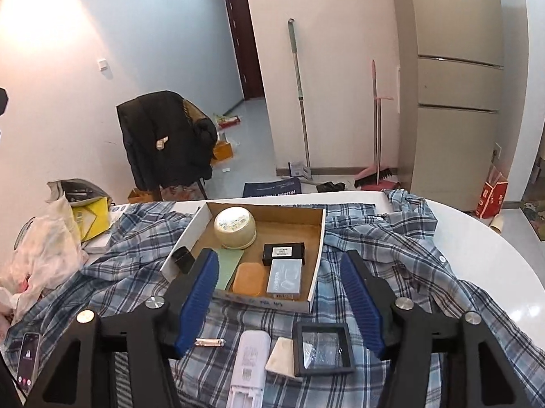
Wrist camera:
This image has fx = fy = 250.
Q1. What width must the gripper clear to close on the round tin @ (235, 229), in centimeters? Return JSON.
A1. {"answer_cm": 7.2}

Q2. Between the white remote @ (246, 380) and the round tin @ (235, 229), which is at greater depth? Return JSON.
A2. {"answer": "round tin"}

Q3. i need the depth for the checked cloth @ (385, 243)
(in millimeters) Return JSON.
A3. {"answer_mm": 347}

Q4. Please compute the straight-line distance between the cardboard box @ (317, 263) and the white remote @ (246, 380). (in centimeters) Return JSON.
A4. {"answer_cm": 18.4}

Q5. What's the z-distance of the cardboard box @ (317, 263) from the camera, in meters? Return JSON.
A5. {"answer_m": 0.337}

